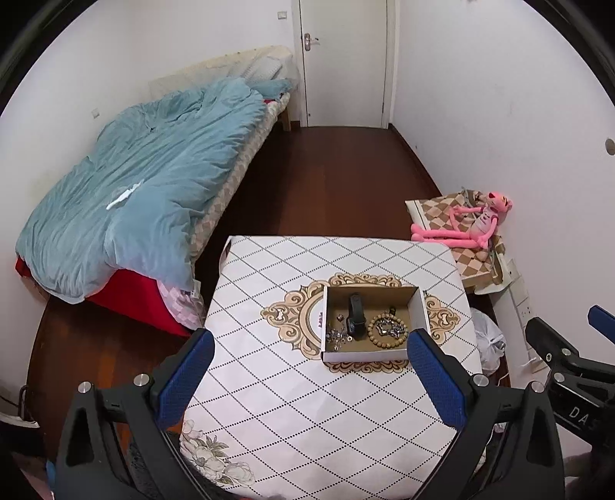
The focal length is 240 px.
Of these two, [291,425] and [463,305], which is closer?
[291,425]

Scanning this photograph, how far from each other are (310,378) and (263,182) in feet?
4.70

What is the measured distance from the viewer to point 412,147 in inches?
66.62

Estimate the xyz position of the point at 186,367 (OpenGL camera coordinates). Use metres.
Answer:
(-0.051, -0.044, -0.081)

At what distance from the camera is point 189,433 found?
30.5cm

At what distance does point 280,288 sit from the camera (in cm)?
50.0

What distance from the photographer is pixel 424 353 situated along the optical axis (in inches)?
3.66

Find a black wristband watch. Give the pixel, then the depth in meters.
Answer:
[355, 313], 0.401 meters

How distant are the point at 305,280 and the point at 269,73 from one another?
6.788ft

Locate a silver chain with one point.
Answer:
(390, 329)

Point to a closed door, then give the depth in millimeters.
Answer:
(346, 61), 1620 millimeters

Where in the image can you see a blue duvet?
(146, 180)

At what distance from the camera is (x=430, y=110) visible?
3.999ft

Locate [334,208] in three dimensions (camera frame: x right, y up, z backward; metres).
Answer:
(0.149, 0.307, -1.350)

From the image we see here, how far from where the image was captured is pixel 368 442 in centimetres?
30.0

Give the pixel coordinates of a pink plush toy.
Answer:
(480, 223)

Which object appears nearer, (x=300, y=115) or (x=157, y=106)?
(x=157, y=106)

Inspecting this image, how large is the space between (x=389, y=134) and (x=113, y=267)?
8.206 ft

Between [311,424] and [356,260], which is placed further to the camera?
[356,260]

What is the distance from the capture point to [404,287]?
406 millimetres

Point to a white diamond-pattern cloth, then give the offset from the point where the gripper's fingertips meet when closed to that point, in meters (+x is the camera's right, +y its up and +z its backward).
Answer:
(269, 384), offset (-0.070, -0.183, -0.244)

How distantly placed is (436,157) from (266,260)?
1.39 m

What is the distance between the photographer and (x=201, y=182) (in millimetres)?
626
